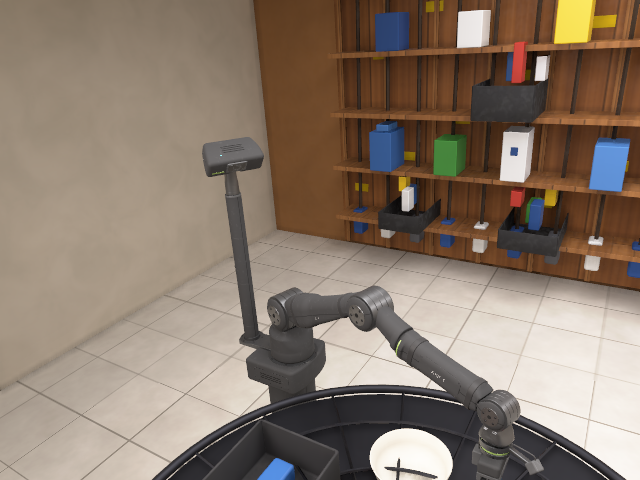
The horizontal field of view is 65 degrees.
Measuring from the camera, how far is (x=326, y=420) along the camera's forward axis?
1.459 m

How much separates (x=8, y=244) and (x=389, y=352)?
93.21 inches

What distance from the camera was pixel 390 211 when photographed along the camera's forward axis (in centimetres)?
406.5

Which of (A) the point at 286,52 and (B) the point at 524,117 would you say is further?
(A) the point at 286,52

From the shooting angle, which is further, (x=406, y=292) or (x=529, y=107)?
(x=406, y=292)

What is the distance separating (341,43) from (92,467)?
3.384 metres

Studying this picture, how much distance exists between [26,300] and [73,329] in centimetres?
40.8

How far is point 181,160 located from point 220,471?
313.6 cm

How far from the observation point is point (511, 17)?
334.9cm

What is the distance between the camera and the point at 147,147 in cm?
366.1

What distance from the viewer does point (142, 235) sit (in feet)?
12.275

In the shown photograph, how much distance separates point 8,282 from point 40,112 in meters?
1.027

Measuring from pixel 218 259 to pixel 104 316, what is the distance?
1.195 meters

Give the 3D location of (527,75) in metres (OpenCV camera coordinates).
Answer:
(1.424, -1.129, 3.418)

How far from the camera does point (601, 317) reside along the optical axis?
3.328 m

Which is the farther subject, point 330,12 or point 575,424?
point 330,12

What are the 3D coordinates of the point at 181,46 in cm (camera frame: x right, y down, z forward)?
(-105.4, -147.2, 379.0)

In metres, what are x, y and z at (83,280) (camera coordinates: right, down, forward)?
(-1.602, 0.274, 3.374)

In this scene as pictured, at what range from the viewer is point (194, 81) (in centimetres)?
395.3

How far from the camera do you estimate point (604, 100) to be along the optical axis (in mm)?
3243

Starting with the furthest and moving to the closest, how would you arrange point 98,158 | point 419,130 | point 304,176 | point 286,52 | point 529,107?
1. point 304,176
2. point 286,52
3. point 419,130
4. point 98,158
5. point 529,107

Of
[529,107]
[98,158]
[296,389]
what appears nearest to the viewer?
[296,389]

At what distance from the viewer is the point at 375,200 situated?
4406mm
